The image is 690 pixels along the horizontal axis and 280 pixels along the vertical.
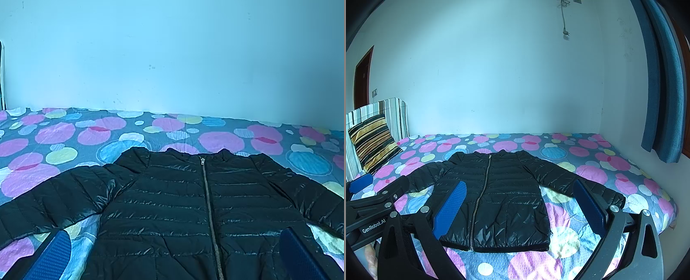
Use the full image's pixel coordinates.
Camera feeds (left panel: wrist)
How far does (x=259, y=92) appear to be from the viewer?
98.6 centimetres

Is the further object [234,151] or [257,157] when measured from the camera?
[234,151]

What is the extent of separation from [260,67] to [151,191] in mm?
702

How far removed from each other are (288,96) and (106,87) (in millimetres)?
770

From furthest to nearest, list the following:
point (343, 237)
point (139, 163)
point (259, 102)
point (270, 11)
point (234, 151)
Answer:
point (259, 102)
point (270, 11)
point (234, 151)
point (139, 163)
point (343, 237)

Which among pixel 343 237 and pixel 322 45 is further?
pixel 322 45

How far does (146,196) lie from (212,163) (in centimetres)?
22.7

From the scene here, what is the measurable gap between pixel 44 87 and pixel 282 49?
1057 mm

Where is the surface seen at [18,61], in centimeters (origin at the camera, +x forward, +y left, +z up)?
(101.8, 73.4, 39.3)

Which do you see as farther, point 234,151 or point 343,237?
point 234,151

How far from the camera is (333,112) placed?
3.198 ft

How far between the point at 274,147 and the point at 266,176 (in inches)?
9.63

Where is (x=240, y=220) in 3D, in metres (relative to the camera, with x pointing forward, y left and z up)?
(0.453, -0.130, -0.152)

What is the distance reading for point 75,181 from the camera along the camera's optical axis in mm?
526

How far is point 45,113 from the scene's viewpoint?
102.4cm

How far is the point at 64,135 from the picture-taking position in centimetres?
83.6

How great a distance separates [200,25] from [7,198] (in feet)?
2.846

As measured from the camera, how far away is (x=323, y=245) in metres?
0.409

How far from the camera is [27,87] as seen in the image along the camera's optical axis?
106.9 centimetres

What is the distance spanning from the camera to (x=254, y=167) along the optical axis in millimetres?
642

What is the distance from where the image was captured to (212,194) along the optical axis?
54.4cm

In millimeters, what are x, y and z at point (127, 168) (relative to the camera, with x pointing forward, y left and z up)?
(612, 108, -69)

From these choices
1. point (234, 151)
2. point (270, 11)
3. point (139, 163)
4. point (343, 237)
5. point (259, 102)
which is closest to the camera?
point (343, 237)
